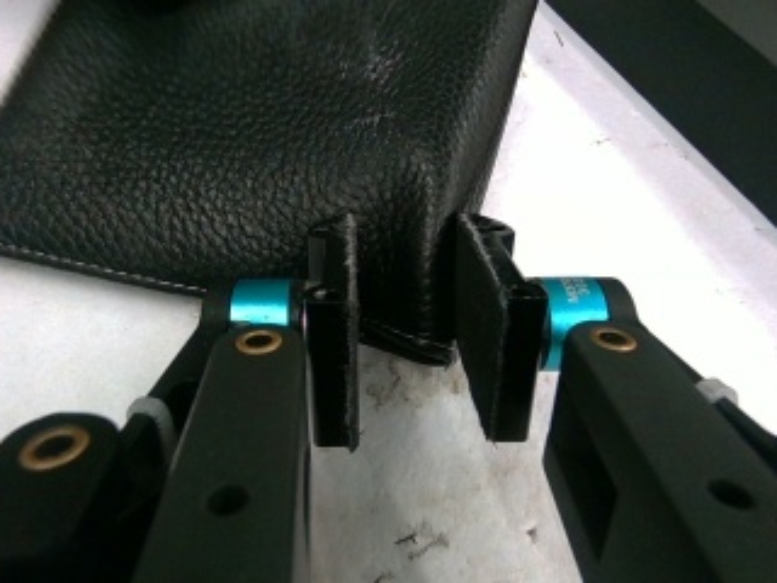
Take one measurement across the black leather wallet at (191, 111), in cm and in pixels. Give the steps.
Actual size ≈ 10.1 cm
Edge pixels: (21, 71), (484, 182)
Size in the image = √((484 − 21)² + (182 − 71)²) = 476 px
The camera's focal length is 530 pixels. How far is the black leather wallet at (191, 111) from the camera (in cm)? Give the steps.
Distance from the camera = focal length × actual size ÷ size in the image = 530 × 10.1 ÷ 476 = 11.2 cm
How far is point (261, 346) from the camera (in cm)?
7.0
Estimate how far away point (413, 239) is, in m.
0.097
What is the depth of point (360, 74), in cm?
11.1
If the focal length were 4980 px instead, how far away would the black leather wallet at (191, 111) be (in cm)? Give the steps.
Distance from the camera = focal length × actual size ÷ size in the image = 4980 × 10.1 ÷ 476 = 105.7 cm
